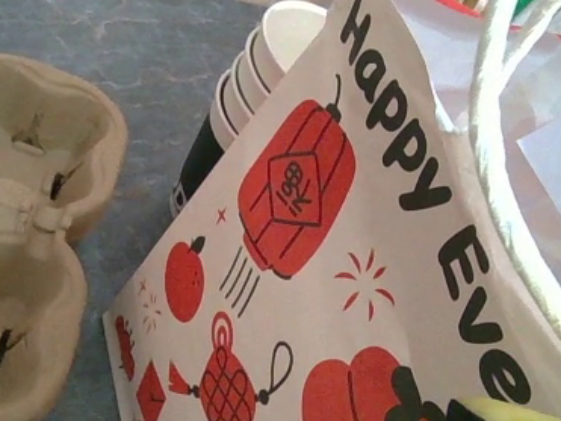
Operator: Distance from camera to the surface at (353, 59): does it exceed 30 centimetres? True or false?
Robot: false
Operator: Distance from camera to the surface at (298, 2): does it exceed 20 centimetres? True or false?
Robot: true
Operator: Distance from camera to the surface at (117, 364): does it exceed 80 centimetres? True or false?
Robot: false
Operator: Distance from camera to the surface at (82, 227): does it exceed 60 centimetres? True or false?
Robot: false
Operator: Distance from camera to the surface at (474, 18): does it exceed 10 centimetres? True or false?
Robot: true
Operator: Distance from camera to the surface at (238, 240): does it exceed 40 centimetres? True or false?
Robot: false
